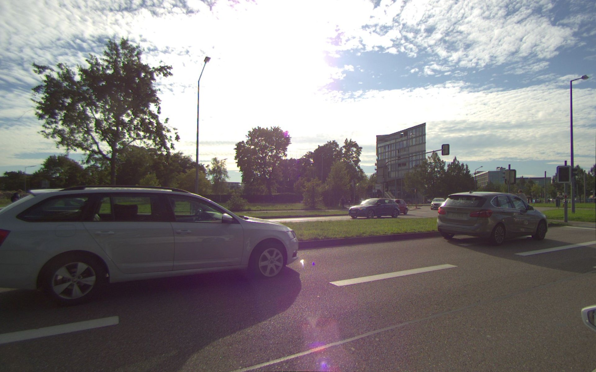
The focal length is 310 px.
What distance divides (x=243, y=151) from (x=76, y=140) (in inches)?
2357

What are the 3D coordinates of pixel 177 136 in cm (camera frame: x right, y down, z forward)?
(-907, -366, 2255)

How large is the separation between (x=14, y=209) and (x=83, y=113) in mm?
19408

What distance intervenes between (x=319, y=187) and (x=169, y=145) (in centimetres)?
1942

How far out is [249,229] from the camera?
5040 mm

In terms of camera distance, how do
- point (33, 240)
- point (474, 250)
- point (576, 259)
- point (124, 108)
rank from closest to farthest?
point (33, 240)
point (576, 259)
point (474, 250)
point (124, 108)

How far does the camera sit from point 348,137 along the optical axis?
76777mm

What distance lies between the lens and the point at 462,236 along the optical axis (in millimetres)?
10151

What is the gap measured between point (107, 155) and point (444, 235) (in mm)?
19432

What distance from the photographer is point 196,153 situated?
21.9m

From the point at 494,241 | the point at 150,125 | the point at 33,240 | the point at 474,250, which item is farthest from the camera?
the point at 150,125

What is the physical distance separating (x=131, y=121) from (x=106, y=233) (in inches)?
775

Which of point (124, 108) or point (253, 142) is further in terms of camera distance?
point (253, 142)

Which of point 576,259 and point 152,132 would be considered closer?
point 576,259

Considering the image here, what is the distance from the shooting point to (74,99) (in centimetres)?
1899

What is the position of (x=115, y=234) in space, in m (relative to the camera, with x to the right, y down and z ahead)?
(-2.45, 0.59, 4.05)

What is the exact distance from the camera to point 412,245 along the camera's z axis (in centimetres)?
828

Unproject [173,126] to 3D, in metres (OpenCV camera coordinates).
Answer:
(-9.46, -4.40, 22.75)

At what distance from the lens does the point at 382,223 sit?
40.4 feet

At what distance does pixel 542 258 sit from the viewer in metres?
7.04

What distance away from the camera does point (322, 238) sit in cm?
842

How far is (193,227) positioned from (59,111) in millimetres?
20044

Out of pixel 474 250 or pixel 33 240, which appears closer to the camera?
pixel 33 240
